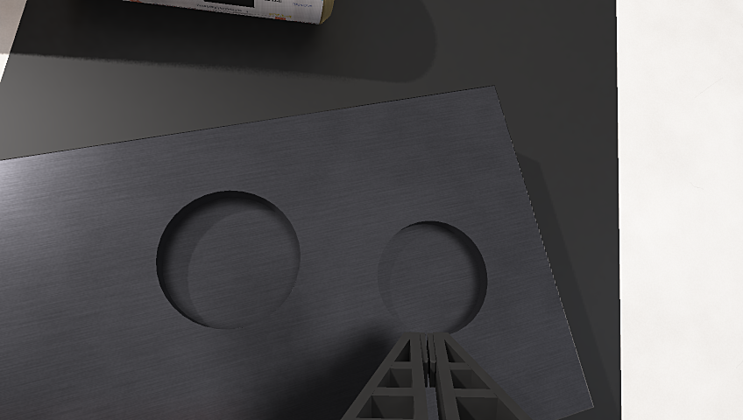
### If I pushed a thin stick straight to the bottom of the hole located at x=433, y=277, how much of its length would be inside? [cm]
Approx. 0.7 cm.

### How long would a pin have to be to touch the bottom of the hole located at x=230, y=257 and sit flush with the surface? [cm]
Approx. 1.0 cm.

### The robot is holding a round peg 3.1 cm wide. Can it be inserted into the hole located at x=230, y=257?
Yes.

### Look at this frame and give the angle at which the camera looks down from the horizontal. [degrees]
Approx. 73 degrees.

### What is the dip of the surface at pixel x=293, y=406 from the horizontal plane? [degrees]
Approx. 0 degrees.

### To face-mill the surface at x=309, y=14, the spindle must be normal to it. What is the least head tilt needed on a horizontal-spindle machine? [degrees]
Approx. 8 degrees.

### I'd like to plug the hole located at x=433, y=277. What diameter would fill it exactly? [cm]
Approx. 4.4 cm.

